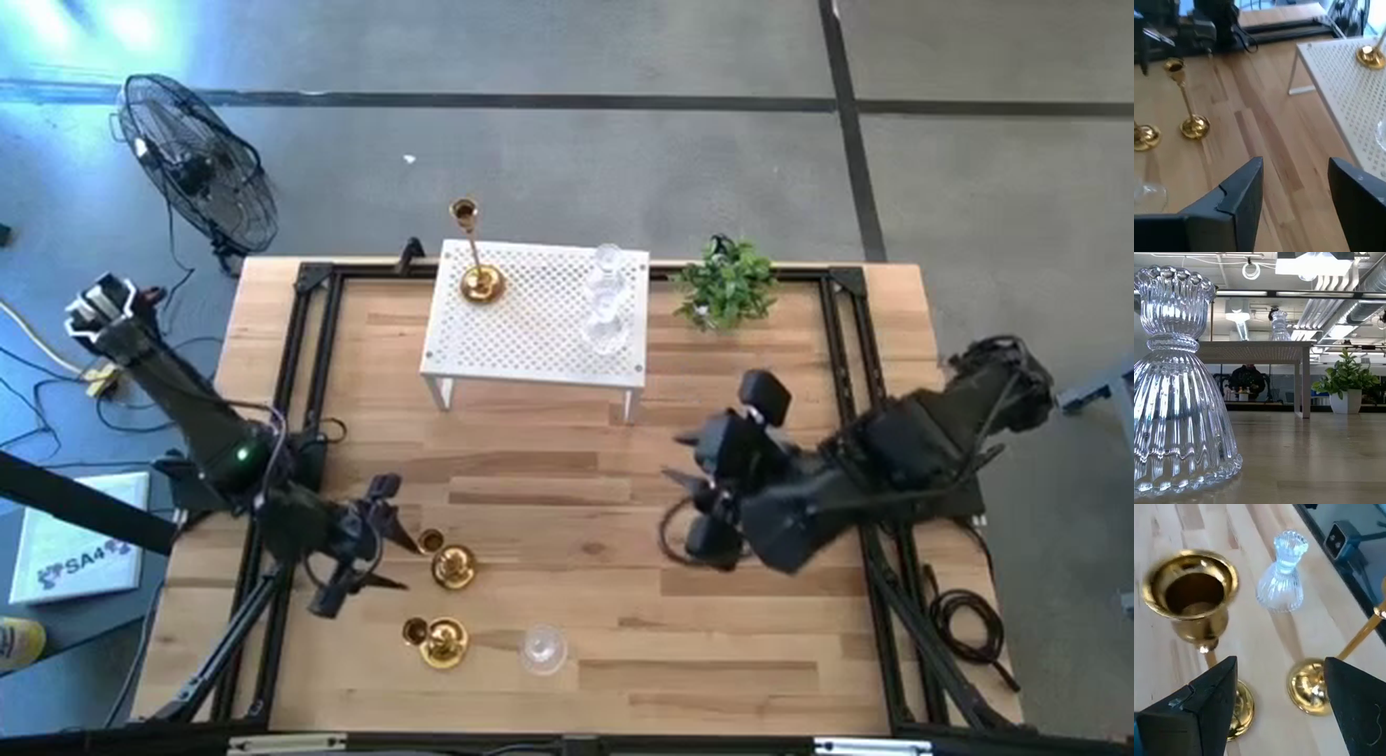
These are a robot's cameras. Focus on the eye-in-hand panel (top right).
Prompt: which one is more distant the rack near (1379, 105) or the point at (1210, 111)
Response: The point at (1210, 111).

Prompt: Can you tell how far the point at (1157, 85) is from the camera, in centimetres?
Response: ~60.1 cm.

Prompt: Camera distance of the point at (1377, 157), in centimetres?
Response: ~34.8 cm.

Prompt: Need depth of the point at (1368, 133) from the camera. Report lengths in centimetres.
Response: ~37.2 cm.

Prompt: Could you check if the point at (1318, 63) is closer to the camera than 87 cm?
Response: Yes.

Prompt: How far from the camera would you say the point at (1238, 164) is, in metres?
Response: ~0.499 m.

